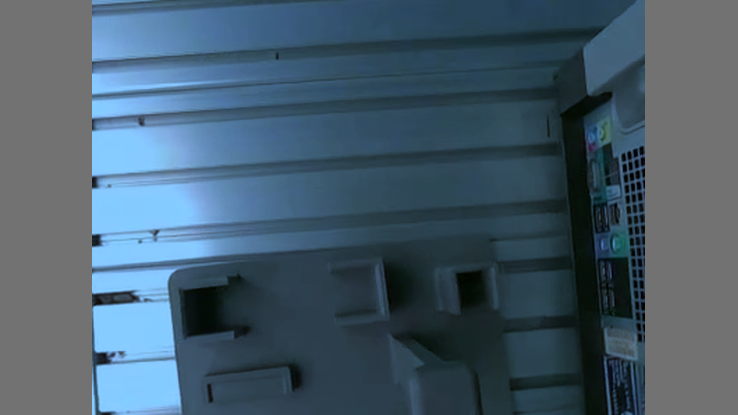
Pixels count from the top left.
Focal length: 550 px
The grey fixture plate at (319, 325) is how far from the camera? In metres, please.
Looks like 0.359 m.
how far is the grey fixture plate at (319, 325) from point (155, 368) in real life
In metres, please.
roughly 0.115 m
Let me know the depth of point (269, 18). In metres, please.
The depth is 0.388 m.
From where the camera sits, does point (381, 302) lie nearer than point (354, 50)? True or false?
true
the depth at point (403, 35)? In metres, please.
About 0.393 m.
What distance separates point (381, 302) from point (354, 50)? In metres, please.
Straight line: 0.177 m.
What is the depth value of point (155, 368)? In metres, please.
Roughly 0.356 m from the viewpoint.
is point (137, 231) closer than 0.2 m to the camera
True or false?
false
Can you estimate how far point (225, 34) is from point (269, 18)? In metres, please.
Looks like 0.033 m.
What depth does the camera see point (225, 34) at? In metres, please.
Point (225, 34) sits about 0.385 m away.
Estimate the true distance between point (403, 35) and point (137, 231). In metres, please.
Straight line: 0.227 m.
